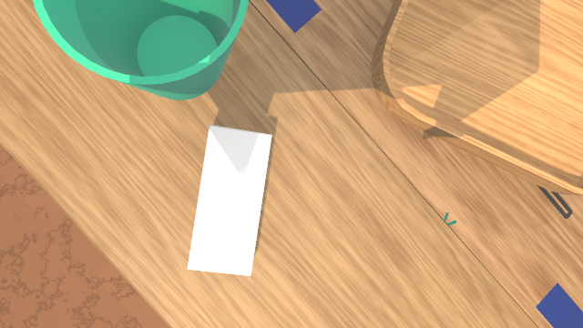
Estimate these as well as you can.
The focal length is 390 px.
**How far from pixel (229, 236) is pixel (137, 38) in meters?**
0.130 metres.

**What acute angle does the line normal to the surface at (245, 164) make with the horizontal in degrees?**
90 degrees.

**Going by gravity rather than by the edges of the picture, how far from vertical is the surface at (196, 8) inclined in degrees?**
7 degrees.

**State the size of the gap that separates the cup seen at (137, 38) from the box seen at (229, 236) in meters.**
0.019 metres.

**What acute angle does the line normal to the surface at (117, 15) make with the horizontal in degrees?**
7 degrees.

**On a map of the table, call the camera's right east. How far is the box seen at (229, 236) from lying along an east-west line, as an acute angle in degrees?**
82 degrees.

